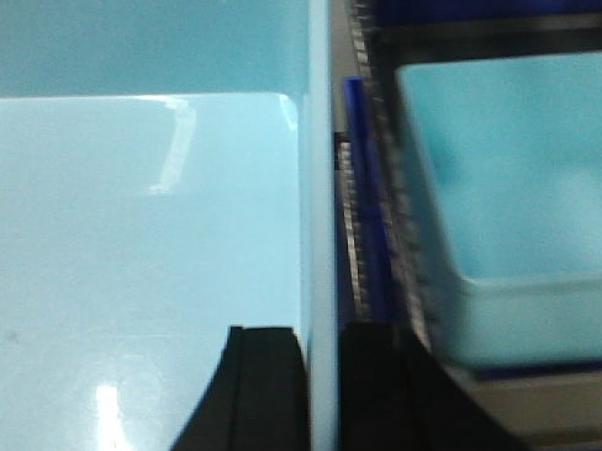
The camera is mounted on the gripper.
1. depth from camera for pixel <153, 430>
The depth is 20.7 centimeters.
2. depth from camera for pixel <153, 282>
The depth is 21.9 centimeters.
3. depth from camera for pixel <91, 178>
The depth is 22.2 centimeters.
4. depth from camera for pixel <10, 343>
The depth is 22.0 centimeters.
